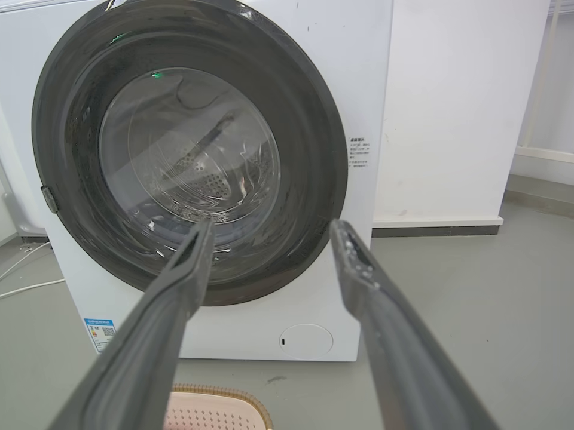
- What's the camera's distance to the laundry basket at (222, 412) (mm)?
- Approx. 480 millimetres
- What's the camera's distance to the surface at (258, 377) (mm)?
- Approx. 672 millimetres
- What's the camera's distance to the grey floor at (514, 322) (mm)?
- Approx. 800 millimetres
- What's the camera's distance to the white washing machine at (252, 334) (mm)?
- Approx. 639 millimetres
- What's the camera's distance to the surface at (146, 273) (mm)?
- Approx. 529 millimetres
